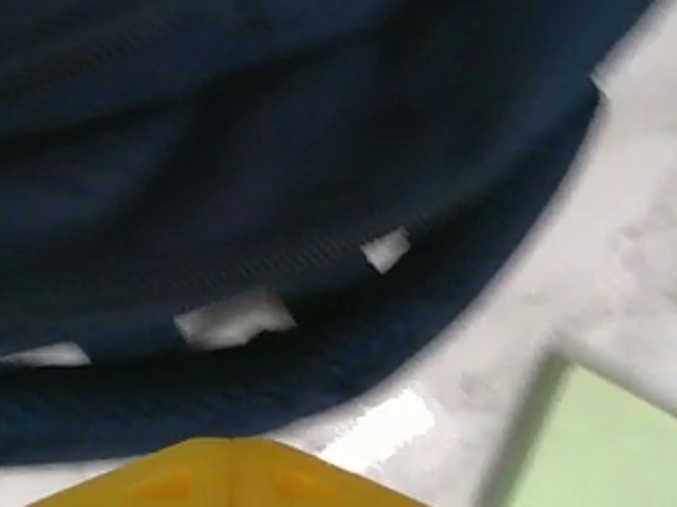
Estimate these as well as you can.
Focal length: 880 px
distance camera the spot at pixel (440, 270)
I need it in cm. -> 19.1 centimetres
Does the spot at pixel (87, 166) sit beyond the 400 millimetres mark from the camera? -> no
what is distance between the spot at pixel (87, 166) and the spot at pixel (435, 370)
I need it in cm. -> 12.4 centimetres
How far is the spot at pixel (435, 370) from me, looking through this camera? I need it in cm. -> 24.8 centimetres
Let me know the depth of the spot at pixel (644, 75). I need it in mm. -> 269 millimetres
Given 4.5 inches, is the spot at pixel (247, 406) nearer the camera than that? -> no
